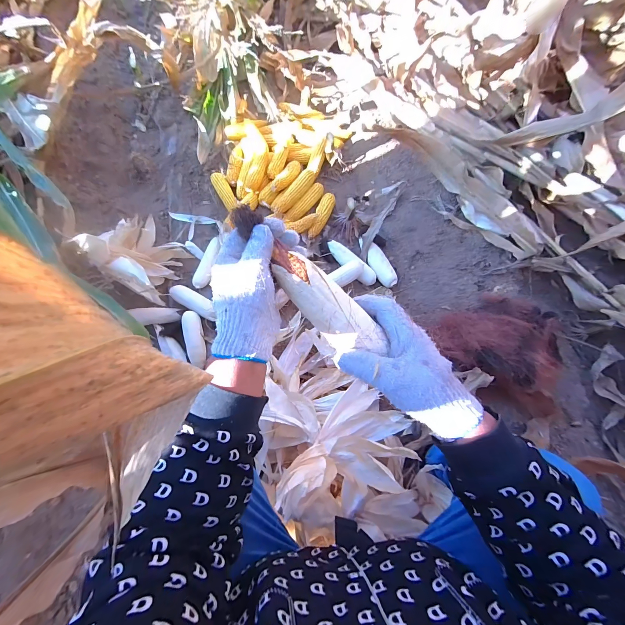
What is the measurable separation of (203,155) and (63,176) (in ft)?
1.53

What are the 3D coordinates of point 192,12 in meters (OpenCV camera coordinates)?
(-0.457, -1.141, 1.091)

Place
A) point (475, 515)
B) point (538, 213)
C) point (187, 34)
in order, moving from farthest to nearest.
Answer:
point (187, 34) → point (538, 213) → point (475, 515)

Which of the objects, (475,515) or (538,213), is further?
(538,213)

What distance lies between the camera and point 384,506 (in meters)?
0.64

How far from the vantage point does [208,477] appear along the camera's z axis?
271mm

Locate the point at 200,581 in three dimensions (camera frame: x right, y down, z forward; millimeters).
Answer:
(-90, 215, 230)

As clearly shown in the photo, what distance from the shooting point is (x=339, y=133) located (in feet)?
3.82

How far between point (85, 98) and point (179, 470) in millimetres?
1623

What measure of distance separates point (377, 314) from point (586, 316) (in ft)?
3.01

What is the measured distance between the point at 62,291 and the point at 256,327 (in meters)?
0.18

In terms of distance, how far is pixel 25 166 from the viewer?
765 mm

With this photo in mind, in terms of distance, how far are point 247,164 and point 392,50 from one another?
0.77 m

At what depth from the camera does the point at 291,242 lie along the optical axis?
33.8 cm

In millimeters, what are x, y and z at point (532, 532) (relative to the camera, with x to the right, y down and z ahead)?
(197, 196, 257)

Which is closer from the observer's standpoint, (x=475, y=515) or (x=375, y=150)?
(x=475, y=515)

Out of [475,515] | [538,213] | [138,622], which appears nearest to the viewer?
[138,622]

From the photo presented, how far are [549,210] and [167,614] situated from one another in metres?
1.25

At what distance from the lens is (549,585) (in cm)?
25.3

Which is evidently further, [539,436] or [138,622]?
[539,436]

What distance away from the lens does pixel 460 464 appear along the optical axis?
29.9cm

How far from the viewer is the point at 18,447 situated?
9.0 centimetres

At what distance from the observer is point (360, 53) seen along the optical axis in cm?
119.4
